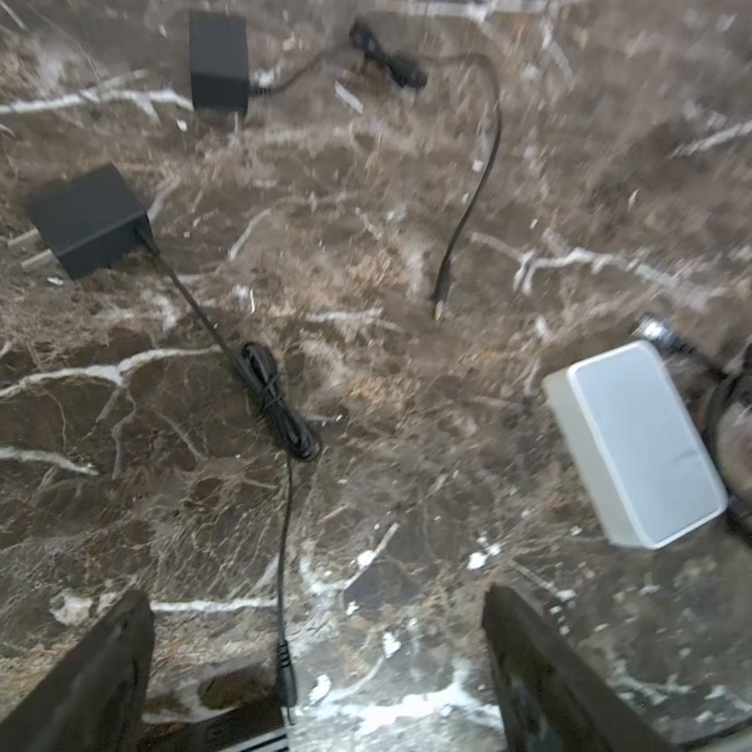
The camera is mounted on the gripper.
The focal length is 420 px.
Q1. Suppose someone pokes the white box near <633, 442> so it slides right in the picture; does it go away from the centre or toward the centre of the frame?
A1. Away from the centre

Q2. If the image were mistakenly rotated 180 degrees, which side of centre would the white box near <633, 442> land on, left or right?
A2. Left

